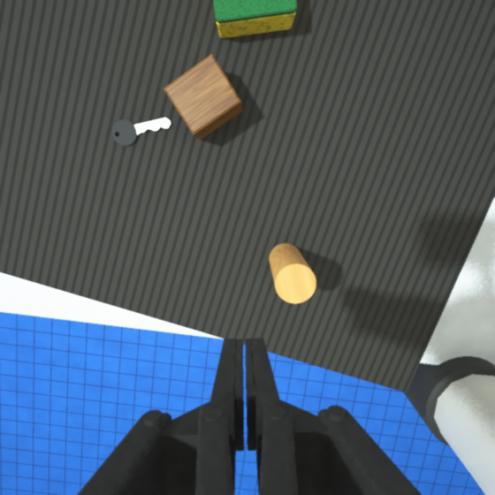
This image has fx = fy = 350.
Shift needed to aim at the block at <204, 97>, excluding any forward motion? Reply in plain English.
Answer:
Needs 0.028 m to the left and 0.133 m up to point at the block at <204, 97>.
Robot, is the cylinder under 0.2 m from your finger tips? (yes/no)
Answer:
Yes
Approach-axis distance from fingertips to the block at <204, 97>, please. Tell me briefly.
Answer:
Approx. 0.143 m.
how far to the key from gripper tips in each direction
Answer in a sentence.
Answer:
You'd move 0.092 m to the left, 0.116 m up and 0.183 m forward.
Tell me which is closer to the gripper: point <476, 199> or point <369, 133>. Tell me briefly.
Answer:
closer: point <369, 133>
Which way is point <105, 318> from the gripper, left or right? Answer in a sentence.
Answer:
The answer is left.
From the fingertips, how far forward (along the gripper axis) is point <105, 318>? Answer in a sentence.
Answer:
It's 0.194 m.
